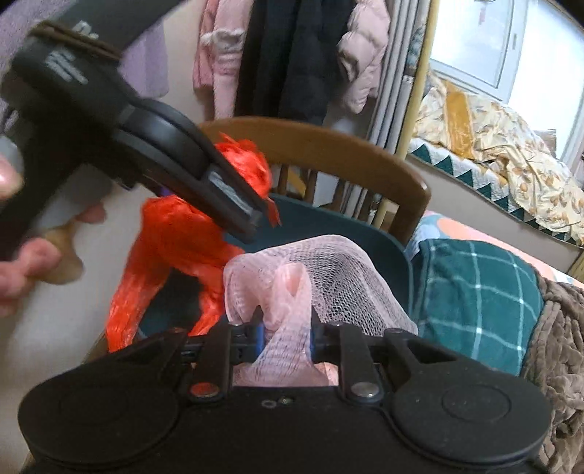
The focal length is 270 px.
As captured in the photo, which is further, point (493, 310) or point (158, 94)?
point (158, 94)

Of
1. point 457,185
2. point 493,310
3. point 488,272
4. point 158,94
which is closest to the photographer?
point 493,310

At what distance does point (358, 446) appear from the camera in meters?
0.038

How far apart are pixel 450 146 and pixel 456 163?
0.102 m

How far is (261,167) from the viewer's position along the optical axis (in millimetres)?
202

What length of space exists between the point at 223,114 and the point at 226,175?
1.004m

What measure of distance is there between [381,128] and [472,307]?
95.0cm

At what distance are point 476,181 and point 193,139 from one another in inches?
60.22

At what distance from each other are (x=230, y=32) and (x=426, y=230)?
2.966 ft

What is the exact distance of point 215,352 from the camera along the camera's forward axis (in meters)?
0.073

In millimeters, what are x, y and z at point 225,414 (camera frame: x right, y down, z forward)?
(-13, 35, 48)

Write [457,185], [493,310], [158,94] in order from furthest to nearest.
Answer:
[457,185] > [158,94] > [493,310]

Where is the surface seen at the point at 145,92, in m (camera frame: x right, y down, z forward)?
(-0.330, -0.356, 0.483)

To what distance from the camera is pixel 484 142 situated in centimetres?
109.3

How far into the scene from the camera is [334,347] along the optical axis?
3.51 inches

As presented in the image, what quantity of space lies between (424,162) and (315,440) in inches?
56.82

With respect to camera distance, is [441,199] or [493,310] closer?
[493,310]

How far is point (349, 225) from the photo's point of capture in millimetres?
305

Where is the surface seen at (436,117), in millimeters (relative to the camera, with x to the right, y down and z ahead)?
(830, -726, 1223)

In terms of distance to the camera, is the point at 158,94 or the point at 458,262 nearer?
the point at 458,262

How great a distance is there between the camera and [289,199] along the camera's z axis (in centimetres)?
31.9

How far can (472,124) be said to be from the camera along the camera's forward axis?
1.142m

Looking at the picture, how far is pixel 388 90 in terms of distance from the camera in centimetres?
94.3
